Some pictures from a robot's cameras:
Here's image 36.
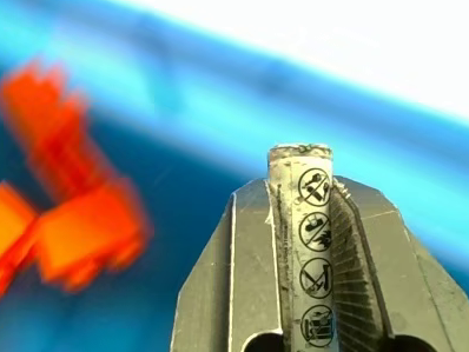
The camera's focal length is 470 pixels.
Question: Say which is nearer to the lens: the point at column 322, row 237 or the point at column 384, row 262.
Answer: The point at column 384, row 262.

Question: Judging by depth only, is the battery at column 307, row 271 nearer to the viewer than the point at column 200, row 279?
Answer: No.

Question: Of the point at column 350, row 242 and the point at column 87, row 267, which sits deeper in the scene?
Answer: The point at column 87, row 267.

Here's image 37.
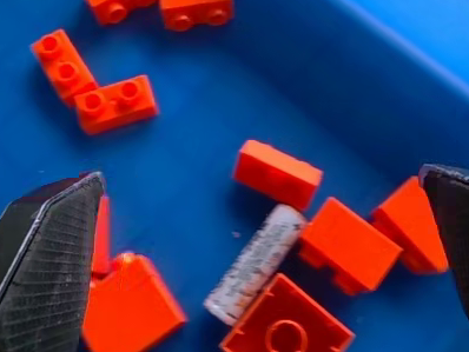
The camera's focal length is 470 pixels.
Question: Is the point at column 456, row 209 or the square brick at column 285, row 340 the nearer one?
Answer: The point at column 456, row 209.

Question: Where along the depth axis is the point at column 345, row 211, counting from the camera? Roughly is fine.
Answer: 158 millimeters.

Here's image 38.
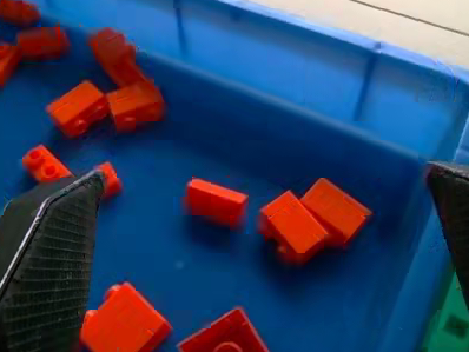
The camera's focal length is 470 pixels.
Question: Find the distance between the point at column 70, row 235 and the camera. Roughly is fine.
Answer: 81 millimeters.

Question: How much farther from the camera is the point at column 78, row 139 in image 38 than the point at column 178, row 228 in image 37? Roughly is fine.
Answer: 93 millimeters.

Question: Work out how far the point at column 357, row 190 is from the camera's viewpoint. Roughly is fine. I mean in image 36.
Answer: 86 millimeters.

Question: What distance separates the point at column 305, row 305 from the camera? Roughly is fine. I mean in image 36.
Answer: 88 millimeters.

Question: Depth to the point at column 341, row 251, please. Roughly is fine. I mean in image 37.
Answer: 155 millimeters.

